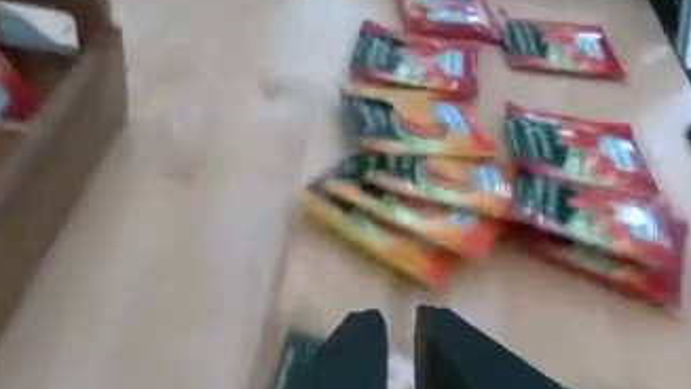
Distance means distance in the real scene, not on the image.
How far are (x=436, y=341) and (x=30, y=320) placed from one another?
0.206 metres

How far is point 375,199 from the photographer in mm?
308

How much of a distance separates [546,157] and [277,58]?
0.163m

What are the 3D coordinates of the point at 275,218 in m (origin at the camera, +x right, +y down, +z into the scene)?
(-0.031, 0.011, 0.304)

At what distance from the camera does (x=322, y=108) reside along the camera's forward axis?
1.221ft

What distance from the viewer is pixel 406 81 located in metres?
0.396

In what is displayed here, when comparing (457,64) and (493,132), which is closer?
(493,132)

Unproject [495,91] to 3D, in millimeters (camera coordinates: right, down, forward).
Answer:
(88, -60, 407)

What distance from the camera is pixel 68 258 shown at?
0.273m

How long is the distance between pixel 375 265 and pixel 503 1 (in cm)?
29.0

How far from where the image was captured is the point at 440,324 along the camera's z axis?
0.317 feet

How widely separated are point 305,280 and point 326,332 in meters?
0.028

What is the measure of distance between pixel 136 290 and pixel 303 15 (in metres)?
0.245

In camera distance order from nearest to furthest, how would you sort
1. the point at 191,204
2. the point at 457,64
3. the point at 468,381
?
the point at 468,381
the point at 191,204
the point at 457,64

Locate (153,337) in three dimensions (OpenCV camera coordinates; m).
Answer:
(-0.071, 0.053, 0.250)

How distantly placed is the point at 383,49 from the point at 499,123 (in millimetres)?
87

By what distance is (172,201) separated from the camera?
304 millimetres

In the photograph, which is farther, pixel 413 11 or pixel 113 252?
pixel 413 11

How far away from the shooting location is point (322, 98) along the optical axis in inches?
14.93

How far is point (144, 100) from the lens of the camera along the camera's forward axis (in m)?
0.356

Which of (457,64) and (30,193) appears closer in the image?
(30,193)

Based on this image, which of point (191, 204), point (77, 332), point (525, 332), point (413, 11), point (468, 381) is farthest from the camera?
point (413, 11)

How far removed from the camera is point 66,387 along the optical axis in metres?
0.231
